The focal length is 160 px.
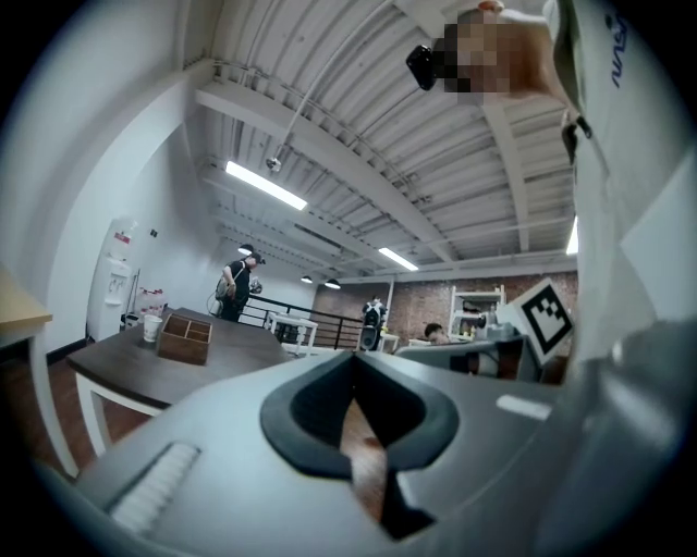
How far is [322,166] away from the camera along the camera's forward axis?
2.164 m

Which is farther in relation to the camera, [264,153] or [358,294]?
[358,294]

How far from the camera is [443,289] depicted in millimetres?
4014

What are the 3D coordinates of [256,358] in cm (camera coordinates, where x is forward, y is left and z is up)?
(70.9, 46.5, -42.0)

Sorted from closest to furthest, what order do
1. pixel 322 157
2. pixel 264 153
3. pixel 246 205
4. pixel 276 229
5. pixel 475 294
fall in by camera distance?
pixel 322 157 → pixel 264 153 → pixel 475 294 → pixel 246 205 → pixel 276 229

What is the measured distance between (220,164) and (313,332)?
3644mm

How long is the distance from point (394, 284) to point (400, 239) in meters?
1.894

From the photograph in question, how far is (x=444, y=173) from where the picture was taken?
1774 millimetres

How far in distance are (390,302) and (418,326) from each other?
1.205m

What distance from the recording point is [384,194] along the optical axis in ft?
7.023

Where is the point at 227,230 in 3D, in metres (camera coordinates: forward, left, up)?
(4.746, 4.160, 1.545)

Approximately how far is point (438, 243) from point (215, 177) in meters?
4.456

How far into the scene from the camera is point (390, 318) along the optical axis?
4991 mm

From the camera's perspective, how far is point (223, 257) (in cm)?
485.6

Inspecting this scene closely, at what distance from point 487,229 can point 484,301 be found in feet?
5.441

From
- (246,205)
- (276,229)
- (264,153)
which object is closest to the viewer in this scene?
(264,153)

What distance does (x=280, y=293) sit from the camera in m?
5.077

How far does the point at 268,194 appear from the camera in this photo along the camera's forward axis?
2933 millimetres

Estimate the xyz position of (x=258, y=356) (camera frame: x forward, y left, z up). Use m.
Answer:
(0.748, 0.475, -0.429)

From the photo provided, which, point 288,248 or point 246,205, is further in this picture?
point 288,248

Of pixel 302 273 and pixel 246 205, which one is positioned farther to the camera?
pixel 302 273

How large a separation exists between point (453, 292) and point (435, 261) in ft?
4.622

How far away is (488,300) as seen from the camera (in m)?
2.967
